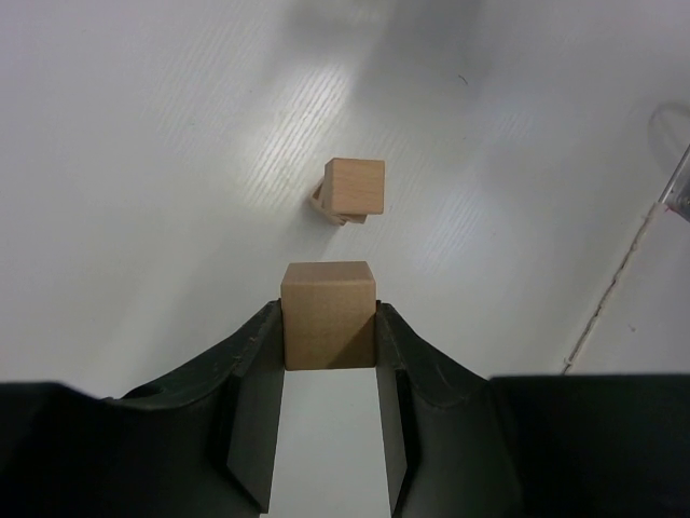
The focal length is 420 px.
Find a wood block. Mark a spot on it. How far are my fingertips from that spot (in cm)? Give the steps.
Where the fingertips would meet: pixel (329, 312), depth ≈ 14.9 cm
Wood block: pixel (353, 182), depth ≈ 23.1 cm
Forward = object depth − fingertip depth = 23.1 − 14.9 = 8.2 cm
Right of the fingertips ≈ 0.9 cm
Down from the fingertips ≈ -6.0 cm
Total distance = √(forward² + right² + down²) = √(8.2² + 0.9² + (-6.0)²) = 10.2 cm
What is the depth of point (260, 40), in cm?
32.3
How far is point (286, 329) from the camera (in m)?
0.138
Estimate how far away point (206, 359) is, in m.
0.094
